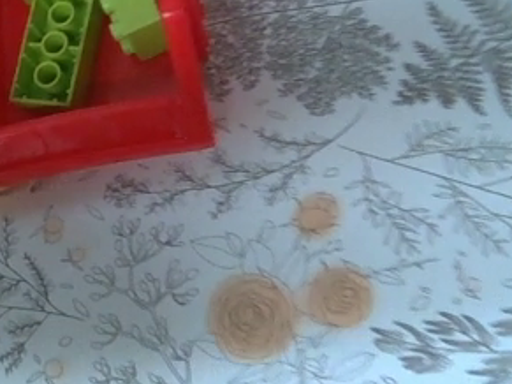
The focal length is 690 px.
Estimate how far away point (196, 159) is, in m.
0.336
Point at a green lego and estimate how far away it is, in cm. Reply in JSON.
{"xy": [64, 27], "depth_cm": 34.1}
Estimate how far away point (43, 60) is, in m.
0.349
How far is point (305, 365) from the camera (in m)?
0.304
